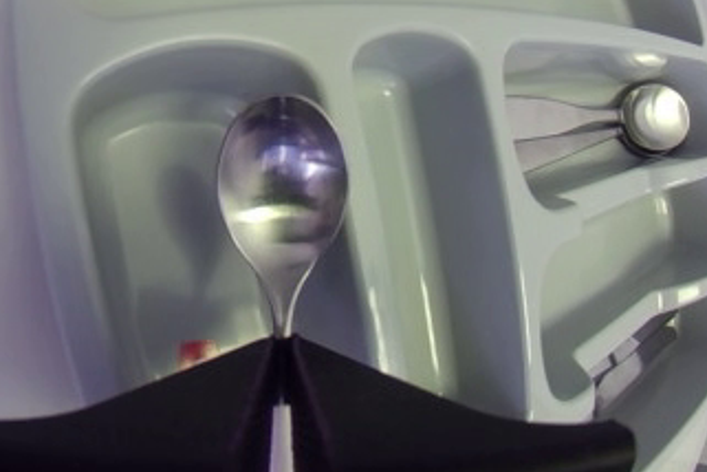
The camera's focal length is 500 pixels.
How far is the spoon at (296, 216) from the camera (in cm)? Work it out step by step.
True size ≈ 2.4 cm
Edges: (223, 216), (344, 216)
Size in pixels = 344 - 223 = 121 px
Distance from the camera = focal length · true size / size in pixels = 500 · 2.4 / 121 = 9.9 cm
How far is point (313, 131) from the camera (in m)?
0.100
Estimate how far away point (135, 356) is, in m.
0.126
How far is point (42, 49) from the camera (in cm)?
9.4
